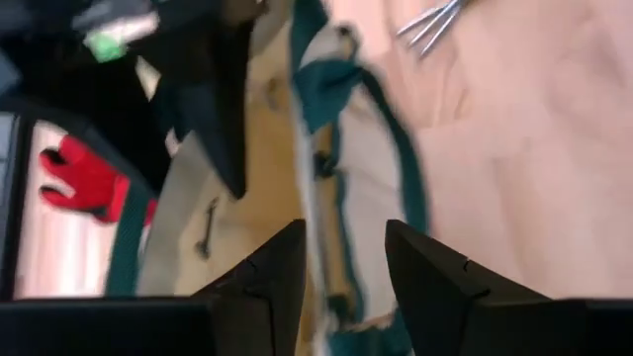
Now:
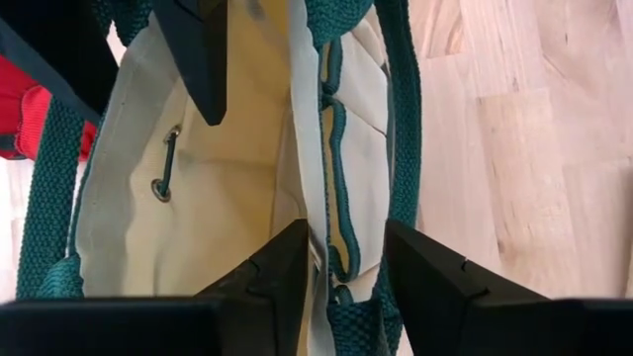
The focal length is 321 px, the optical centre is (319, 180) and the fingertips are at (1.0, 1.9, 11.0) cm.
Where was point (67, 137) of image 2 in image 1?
[138, 212]
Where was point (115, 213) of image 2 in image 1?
[167, 267]
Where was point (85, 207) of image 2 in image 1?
[146, 262]
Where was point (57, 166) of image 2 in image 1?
[131, 232]
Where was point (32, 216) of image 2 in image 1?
[112, 268]
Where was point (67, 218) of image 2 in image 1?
[134, 273]
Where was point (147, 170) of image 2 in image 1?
[192, 234]
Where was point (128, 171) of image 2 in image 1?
[176, 235]
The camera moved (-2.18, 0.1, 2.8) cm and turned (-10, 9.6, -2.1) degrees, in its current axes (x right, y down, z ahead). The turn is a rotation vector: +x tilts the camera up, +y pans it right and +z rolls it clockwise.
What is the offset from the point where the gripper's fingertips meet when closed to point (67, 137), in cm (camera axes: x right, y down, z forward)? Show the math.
Same point in image 1: (138, 212)
Lens distortion: small
Corrected for the turn = (138, 212) rotated by (10, -9.6, 2.1) degrees = (59, 148)
Parallax in y = 148 - 137 = 11 px
Pixels from centre = 148 - 180 = -32 px
Depth = (focal length * move down - pixels from centre * move ahead) / parallax = (321 * 0.1 - (-32) * 2.8) / 11 = (32.1 - (-89.6)) / 11 = 121.7 / 11 = 11.1 cm
Right of the camera = (x - centre x) * depth / focal length = (67 - 319) * 11.1 / 321 = -8.7 cm
Down from the camera = (y - centre y) * depth / focal length = (137 - 180) * 11.1 / 321 = -1.5 cm
From the fingertips = (right, down, depth) - fingertips = (-8.7, -1.5, 11.1) - (1.0, 1.9, 11.0) = (-9.7, -3.4, 0.1) cm
Would closing now pinch that exact spot? no
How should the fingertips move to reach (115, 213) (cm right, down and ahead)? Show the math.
Same point in image 1: (167, 267)
Lens distortion: small, but the shift is too small to rely on once the turn is undone
Estimated depth ≈ 11.0 cm
Right of the camera = (x - centre x) * depth / focal length = (115 - 319) * 11.0 / 321 = -7.0 cm
Down from the camera = (y - centre y) * depth / focal length = (213 - 180) * 11.0 / 321 = 1.1 cm
From the fingertips = (right, down, depth) - fingertips = (-7.0, 1.1, 11.0) - (1.0, 1.9, 11.0) = (-8.0, -0.8, 0.0) cm
Would closing now pinch that exact spot? no
